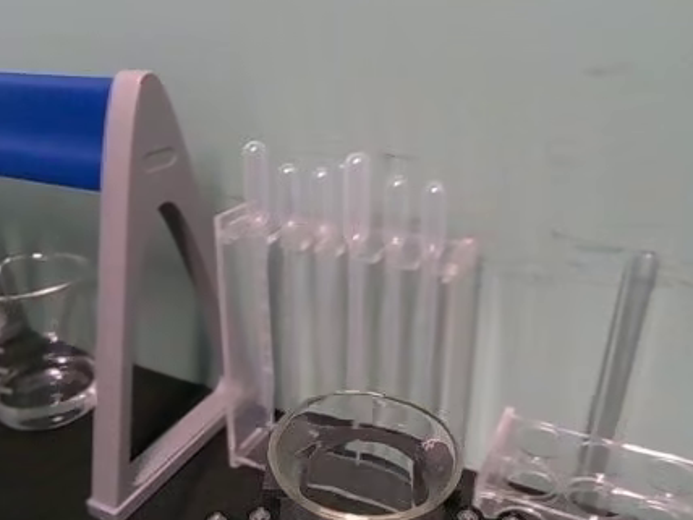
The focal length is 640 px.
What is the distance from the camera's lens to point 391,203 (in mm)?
359

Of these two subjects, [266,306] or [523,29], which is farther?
[266,306]

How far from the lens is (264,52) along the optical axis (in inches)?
16.56

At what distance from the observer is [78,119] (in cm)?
38.5

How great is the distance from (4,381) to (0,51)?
280 mm

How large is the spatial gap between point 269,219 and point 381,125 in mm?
91

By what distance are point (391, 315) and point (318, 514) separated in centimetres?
30.3

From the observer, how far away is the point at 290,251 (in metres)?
0.447

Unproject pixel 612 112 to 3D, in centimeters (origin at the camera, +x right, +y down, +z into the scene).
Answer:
(14.0, -7.7, 33.8)

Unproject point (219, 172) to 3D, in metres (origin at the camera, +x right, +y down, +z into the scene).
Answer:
(-0.094, -0.065, 0.471)

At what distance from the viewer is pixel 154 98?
371mm

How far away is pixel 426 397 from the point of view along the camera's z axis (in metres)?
0.448

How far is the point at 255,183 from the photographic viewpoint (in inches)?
15.28

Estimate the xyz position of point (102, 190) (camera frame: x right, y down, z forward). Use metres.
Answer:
(-0.143, -0.041, 0.371)

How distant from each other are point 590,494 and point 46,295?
1.281 ft

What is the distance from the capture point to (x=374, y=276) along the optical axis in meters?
0.430

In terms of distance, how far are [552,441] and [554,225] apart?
0.459 feet

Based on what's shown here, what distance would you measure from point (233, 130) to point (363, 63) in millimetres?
112

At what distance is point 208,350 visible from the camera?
0.541 metres
